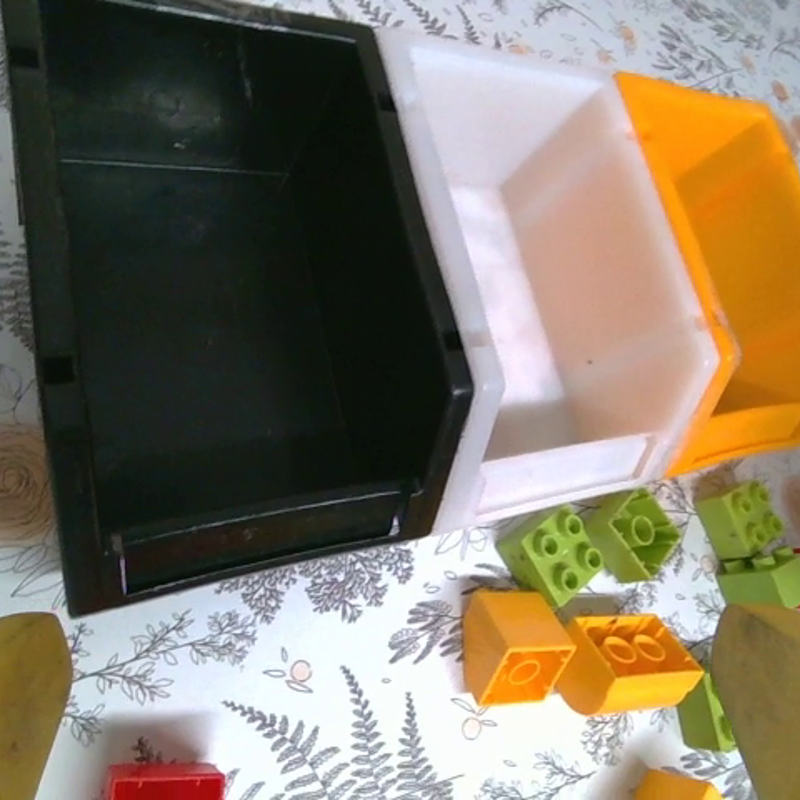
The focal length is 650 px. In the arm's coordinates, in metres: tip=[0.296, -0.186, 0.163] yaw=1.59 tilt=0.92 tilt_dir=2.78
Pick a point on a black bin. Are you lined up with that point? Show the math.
Black bin: pixel (44, 334)
Where the gripper would land if it went straight down: (196, 654)
Offset right in the picture ≈ -0.058 m
Offset up in the picture ≈ 0.070 m
Picture right, in the arm's axes = (cos(yaw), sin(yaw)) = (cos(1.59), sin(1.59)) = (-0.019, 1.000)
Picture up, in the arm's axes = (-sin(yaw), cos(yaw)) = (-1.000, -0.019)
Move = offset right × picture right + offset up × picture up = -0.058 × (-0.019, 1.000) + 0.070 × (-1.000, -0.019) = (-0.069, -0.059) m
Goal = tip + move = (0.296, -0.186) + (-0.069, -0.059) = (0.227, -0.245) m
Length of the move = √((-0.069)² + (-0.059)²) = 0.091 m
Lined up (within 0.02 m)? 0.091 ≥ 0.02, so no
